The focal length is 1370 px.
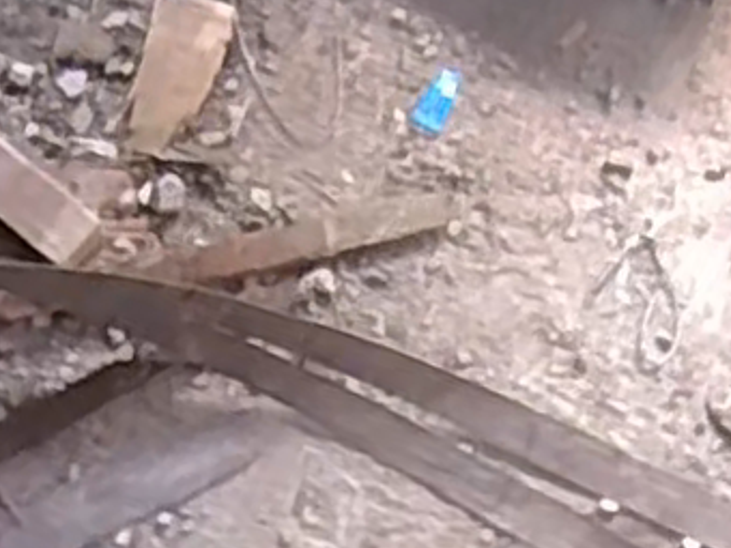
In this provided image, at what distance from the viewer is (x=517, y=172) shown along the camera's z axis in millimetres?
1005

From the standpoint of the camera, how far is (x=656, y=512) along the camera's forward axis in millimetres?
953

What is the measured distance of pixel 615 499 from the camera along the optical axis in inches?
37.56

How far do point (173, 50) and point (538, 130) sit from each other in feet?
0.903

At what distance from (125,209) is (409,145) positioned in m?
0.211

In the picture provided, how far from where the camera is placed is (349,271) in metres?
0.982

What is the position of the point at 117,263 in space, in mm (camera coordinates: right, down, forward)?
(-176, -8, 968)

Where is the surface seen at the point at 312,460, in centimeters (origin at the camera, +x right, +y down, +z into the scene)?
(-3.7, 13.0, 95.5)

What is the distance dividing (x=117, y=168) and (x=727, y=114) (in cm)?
44.8

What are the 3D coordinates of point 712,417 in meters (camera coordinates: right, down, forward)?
(0.243, 0.101, 0.968)

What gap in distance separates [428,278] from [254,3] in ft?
0.814

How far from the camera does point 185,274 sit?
3.184 feet

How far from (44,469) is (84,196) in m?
0.195

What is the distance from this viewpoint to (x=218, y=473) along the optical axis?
0.952 metres

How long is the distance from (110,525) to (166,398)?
0.095 meters

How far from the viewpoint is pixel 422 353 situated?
0.975 m

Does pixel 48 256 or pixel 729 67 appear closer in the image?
pixel 48 256

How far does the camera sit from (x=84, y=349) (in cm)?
96.6

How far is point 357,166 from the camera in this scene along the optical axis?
1001mm
